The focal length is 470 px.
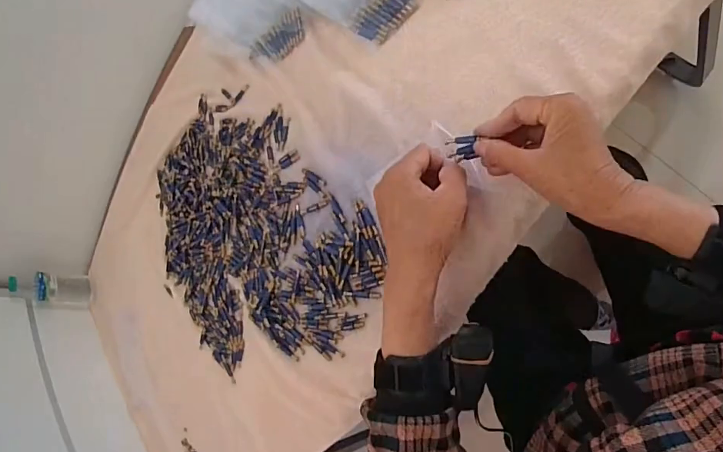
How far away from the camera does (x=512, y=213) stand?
1.249 ft

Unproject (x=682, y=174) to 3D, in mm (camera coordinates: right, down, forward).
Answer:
(740, -112, 915)

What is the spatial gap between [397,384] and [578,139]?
0.224 meters

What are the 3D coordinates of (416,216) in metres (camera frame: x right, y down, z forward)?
(0.040, -0.007, 0.347)

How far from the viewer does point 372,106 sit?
475 mm

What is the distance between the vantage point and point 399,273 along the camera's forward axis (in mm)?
356

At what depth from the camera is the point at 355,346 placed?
1.564 ft

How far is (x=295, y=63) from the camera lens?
0.562 m

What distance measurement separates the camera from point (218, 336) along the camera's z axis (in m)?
0.626

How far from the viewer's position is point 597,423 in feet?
1.208

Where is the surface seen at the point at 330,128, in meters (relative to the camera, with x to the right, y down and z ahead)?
(-0.035, -0.105, 0.510)

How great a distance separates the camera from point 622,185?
27.8 cm

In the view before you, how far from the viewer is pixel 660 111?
94.2 cm

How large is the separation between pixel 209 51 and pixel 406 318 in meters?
0.567
